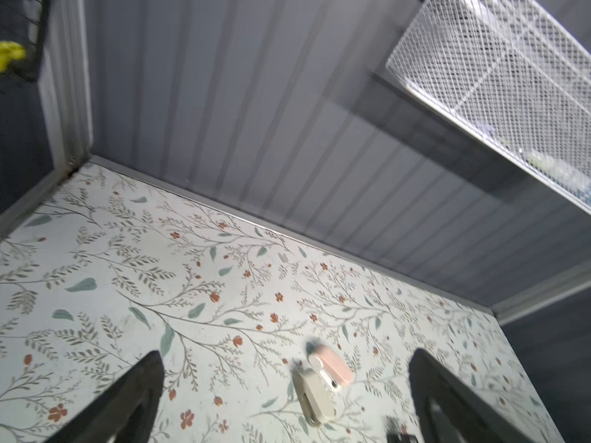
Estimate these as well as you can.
What's the depth to the small pink stapler at 331,364?
=> 15.2 in
Does the point at 344,94 appear closer to the camera than the point at 558,233 in this picture?
=> Yes
Please determine how far apart the small pink stapler at 331,364 and the point at 41,311 are.
=> 15.2 in
What distance separates the point at 41,311 from the camera?
=> 11.2 in
Less than 17 in from the camera: is that where the point at 468,77 is?
=> Yes
What's the distance to the point at 210,287 from the camera position?
=> 15.9 in
Say how far the point at 531,244 is from the point at 210,287.
=> 29.8 in
Is it the point at 531,244 or the point at 293,193 that's farther from the camera?
=> The point at 531,244
